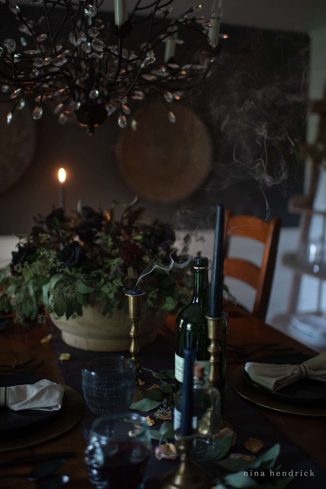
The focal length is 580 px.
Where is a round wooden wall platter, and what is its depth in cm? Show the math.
Location: (165, 153)
Endpoints: (156, 201), (175, 103)
Apparent size = sqrt((175 - 156)^2 + (201 - 103)^2) = 100 px
Actual size: about 56.5 cm
Distance from the camera = focal length * actual size / apparent size = 580 * 56.5 / 100 = 327.7 cm
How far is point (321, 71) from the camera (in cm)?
380.8
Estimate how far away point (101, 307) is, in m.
1.398
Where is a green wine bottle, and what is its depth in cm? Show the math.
Location: (193, 322)
Endpoints: (179, 388), (203, 256)
Apparent size = sqrt((203 - 179)^2 + (388 - 256)^2) = 134 px
Actual size: about 27.1 cm
Distance from the camera = focal length * actual size / apparent size = 580 * 27.1 / 134 = 117.3 cm
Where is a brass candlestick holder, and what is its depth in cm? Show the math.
Location: (135, 336)
Endpoints: (135, 288), (137, 401)
Apparent size = sqrt((137 - 135)^2 + (401 - 288)^2) = 113 px
Actual size: about 23.5 cm
Distance from the camera = focal length * actual size / apparent size = 580 * 23.5 / 113 = 120.6 cm
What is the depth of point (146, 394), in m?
1.231
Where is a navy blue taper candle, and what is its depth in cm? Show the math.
Location: (218, 264)
Endpoints: (215, 316), (222, 204)
Apparent size = sqrt((222 - 215)^2 + (316 - 204)^2) = 112 px
Actual size: about 20.0 cm
Distance from the camera = focal length * actual size / apparent size = 580 * 20.0 / 112 = 103.6 cm
